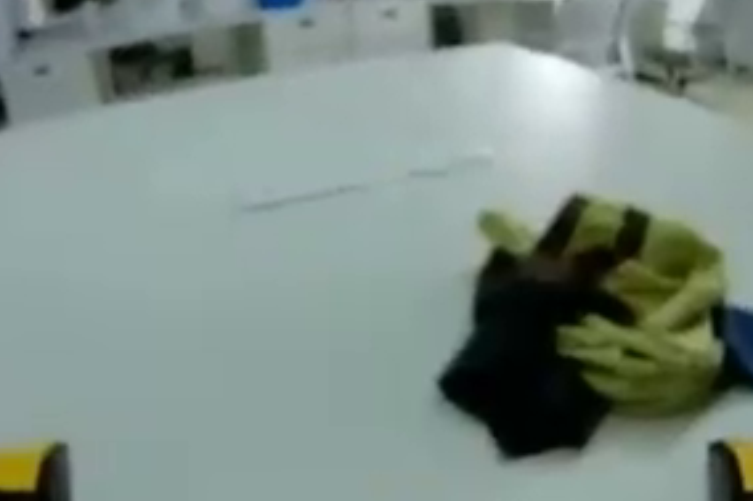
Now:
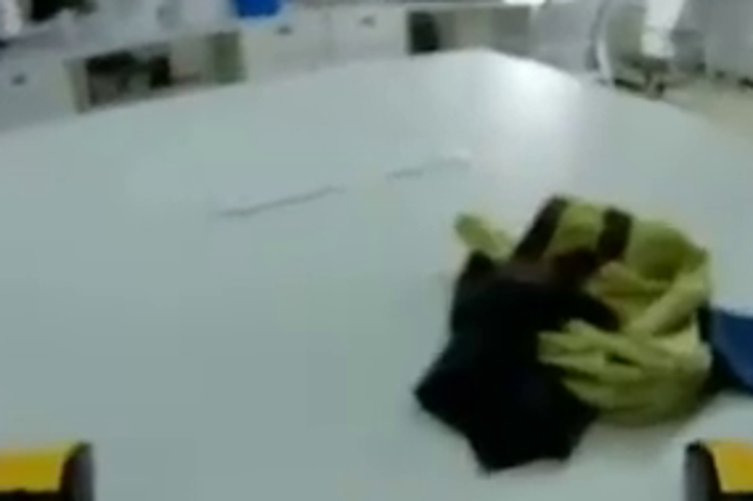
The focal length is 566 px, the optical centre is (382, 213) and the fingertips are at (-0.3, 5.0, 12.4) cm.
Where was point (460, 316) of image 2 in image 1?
[482, 309]
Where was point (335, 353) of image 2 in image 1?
[359, 347]
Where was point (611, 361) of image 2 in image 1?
[627, 355]
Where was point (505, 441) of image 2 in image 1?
[524, 432]
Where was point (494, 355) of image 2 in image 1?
[515, 353]
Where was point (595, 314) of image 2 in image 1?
[611, 309]
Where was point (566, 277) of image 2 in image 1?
[584, 274]
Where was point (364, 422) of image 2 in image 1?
[382, 419]
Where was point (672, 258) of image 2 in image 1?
[686, 257]
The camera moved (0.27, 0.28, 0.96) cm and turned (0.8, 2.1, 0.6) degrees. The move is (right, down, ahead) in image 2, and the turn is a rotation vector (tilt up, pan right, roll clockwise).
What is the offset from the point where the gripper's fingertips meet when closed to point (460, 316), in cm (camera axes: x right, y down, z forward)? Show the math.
Same point in image 1: (482, 309)
Lens distortion: small
Without the rotation = (482, 309) rotated by (-0.8, -2.1, -0.6) degrees = (462, 316)
Shift in x = 462 - 460 = 2 px, too small to triangulate
Estimated depth ~ 34.1 cm
Right of the camera = (x - centre x) * depth / focal length = (460 - 382) * 34.1 / 566 = 4.7 cm
Down from the camera = (y - centre y) * depth / focal length = (316 - 213) * 34.1 / 566 = 6.2 cm
Offset = (right, down, depth) - fingertips = (4.7, 6.2, 34.1) - (-0.3, 5.0, 12.4) = (5.0, 1.2, 21.7) cm
Is that point where the fingertips would close? no
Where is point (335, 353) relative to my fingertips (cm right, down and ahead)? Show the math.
Same point in image 1: (359, 347)
Lens distortion: small
Without the rotation = (359, 347) rotated by (-0.8, -2.1, -0.6) degrees = (340, 356)
Shift in x = 340 - 335 = 5 px, too small to triangulate
Estimated depth ~ 35.0 cm
Right of the camera ~ -3.0 cm
Down from the camera ~ 8.9 cm
Offset = (right, down, depth) - fingertips = (-3.0, 8.9, 35.0) - (-0.3, 5.0, 12.4) = (-2.7, 3.9, 22.6) cm
Is that point where the fingertips would close? no
